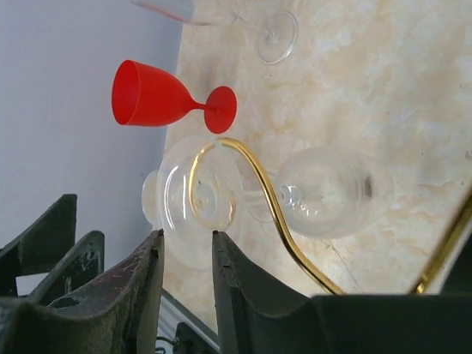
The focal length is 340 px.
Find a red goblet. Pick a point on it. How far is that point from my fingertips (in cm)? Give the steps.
Where the fingertips would meet: pixel (188, 238), depth ≈ 14.9 cm
Red goblet: pixel (148, 96), depth ≈ 41.3 cm
Forward = object depth - fingertip depth = 41.3 - 14.9 = 26.4 cm
Right of the fingertips ≈ -5.6 cm
Down from the fingertips ≈ -13.9 cm
Distance = sqrt(forward^2 + right^2 + down^2) = sqrt(26.4^2 + (-5.6)^2 + (-13.9)^2) = 30.4 cm
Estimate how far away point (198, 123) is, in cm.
57.6
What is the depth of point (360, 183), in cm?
36.4
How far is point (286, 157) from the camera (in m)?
0.438
